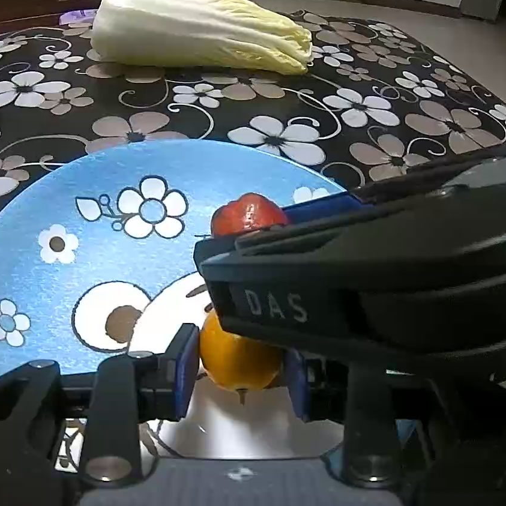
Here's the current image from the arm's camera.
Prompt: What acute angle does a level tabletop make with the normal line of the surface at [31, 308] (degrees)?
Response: 63°

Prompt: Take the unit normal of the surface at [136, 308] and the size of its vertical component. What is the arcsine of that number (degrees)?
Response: 89°

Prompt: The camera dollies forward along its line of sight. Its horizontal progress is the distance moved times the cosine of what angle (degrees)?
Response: 46°

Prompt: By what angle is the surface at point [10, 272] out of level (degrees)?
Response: 48°

